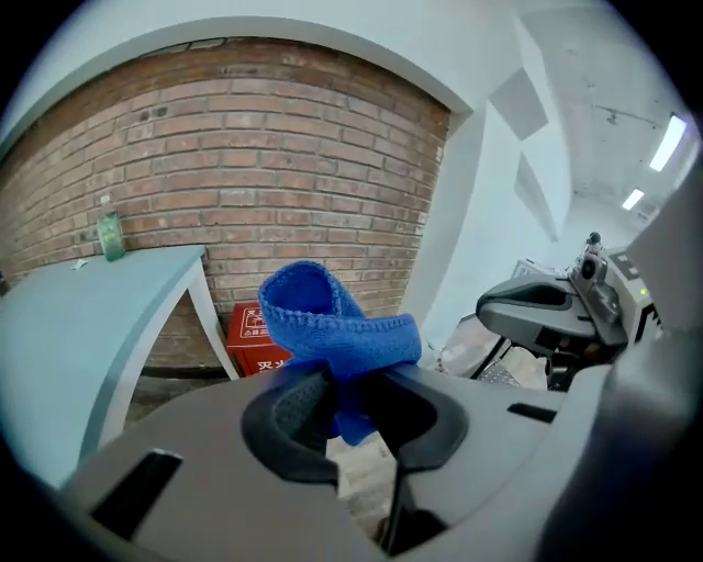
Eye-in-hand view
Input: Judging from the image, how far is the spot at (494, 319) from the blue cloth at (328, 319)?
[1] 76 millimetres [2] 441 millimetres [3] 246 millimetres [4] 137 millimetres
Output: [4]
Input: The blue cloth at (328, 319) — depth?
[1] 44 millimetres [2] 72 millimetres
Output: [2]
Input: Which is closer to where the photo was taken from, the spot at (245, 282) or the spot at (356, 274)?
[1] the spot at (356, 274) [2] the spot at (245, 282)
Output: [2]
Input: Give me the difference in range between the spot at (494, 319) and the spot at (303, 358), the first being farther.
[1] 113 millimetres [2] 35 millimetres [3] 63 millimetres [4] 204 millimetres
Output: [2]
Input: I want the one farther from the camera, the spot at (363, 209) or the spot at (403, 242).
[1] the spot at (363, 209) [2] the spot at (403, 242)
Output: [2]
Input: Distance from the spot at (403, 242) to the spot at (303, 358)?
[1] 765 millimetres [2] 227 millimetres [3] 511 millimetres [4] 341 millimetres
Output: [1]
